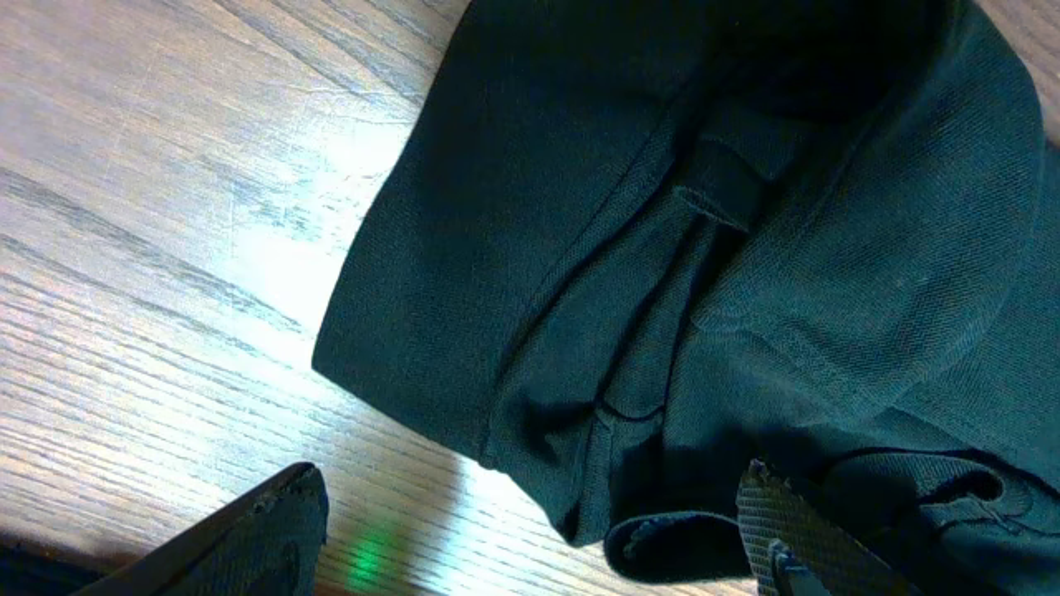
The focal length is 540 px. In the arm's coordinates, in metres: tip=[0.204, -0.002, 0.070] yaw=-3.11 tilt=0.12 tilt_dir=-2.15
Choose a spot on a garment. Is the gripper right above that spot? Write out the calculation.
Garment: at (701, 267)
Going straight down, the gripper lands at: (514, 325)
Gap right in the image ~ 0.052 m
Gap up in the image ~ 0.021 m
Image right, in the arm's axes = (cos(yaw), sin(yaw)) = (cos(-3.11), sin(-3.11)) = (-1.000, -0.032)
Image up, in the arm's axes = (-sin(yaw), cos(yaw)) = (0.032, -1.000)
Move = gap right * image right + gap up * image up = 0.052 * (-1.000, -0.032) + 0.021 * (0.032, -1.000) = (-0.051, -0.023) m
Goal = tip + move = (0.204, -0.002) + (-0.051, -0.023) = (0.153, -0.025) m
Length of the move = sqrt((-0.051)**2 + (-0.023)**2) = 0.056 m
Lined up (within 0.02 m)? 0.056 >= 0.02, so no
